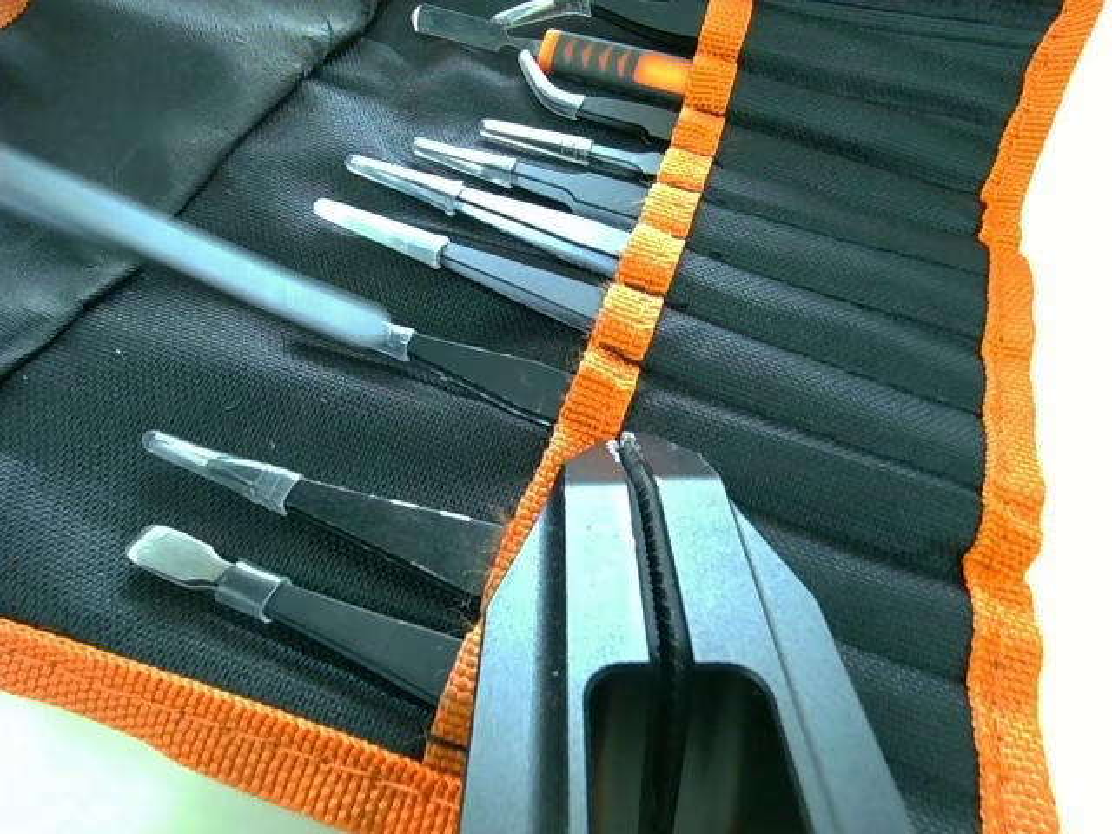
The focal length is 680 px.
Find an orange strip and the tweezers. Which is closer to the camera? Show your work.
Orange strip: at (1005, 659), depth ~ 9.5 cm
Tweezers: at (612, 200), depth ~ 13.5 cm
Depths: 9.5 < 13.5
Answer: orange strip
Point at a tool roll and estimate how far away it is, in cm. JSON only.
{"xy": [805, 304], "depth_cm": 12.5}
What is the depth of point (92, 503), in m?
0.102
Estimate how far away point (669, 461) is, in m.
0.087
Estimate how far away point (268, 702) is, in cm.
9.0
